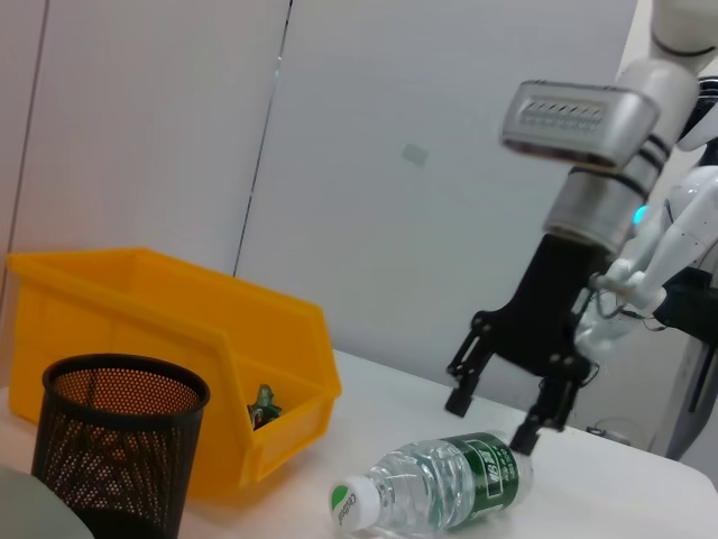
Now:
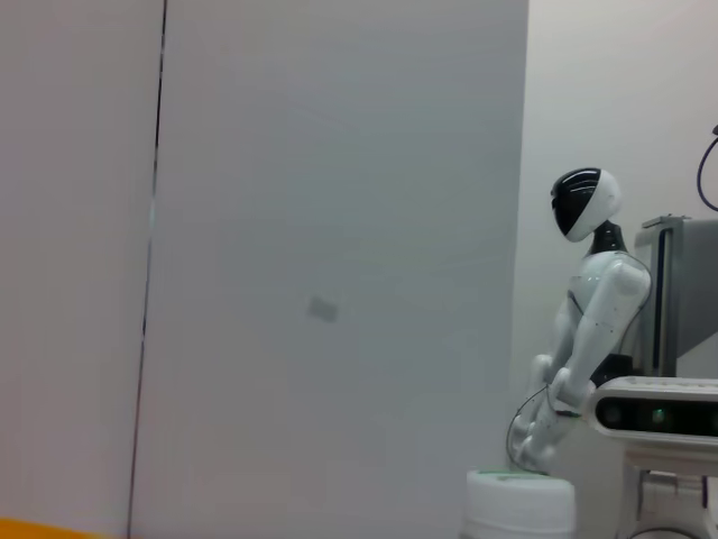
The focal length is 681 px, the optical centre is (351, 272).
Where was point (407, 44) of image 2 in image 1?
out of view
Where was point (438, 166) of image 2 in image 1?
[545, 38]
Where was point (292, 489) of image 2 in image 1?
[362, 301]
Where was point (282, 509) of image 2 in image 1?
[351, 315]
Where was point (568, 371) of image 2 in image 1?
[643, 275]
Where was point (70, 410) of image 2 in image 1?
[199, 197]
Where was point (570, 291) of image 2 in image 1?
[667, 200]
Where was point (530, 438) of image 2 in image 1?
[589, 331]
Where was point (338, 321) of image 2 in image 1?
[425, 168]
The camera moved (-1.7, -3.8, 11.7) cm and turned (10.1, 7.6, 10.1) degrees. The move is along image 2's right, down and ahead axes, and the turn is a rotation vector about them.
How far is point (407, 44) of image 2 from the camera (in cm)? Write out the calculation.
In image 1: out of view, so can't triangulate
Depth ~ 74.7 cm
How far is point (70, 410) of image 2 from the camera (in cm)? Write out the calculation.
In image 1: (199, 197)
Lens distortion: small
With the camera's turn undone = (199, 197) rotated by (-10.1, -7.6, -10.1) degrees = (100, 354)
Disparity in y = 354 - 410 = -56 px
Pixels from centre = 354 - 272 = 82 px
Depth = (focal length * move down - pixels from centre * move ahead) / disparity = (681 * (-3.8) - 82 * 11.7) / (-56) = (-2587.8 - 959.4) / (-56) = -3547.2 / (-56) = 63.3 cm
